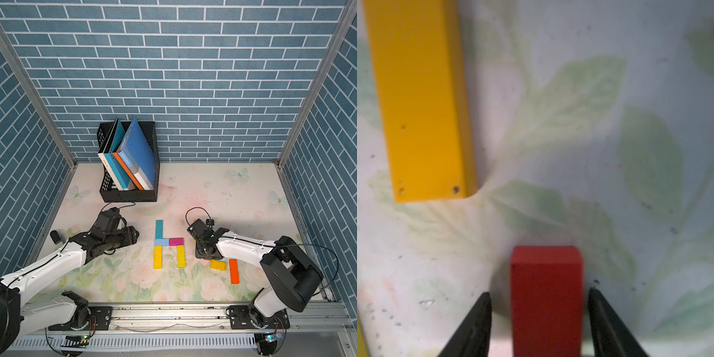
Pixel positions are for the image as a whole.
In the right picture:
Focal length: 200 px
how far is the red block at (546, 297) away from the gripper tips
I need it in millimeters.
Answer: About 16 mm.
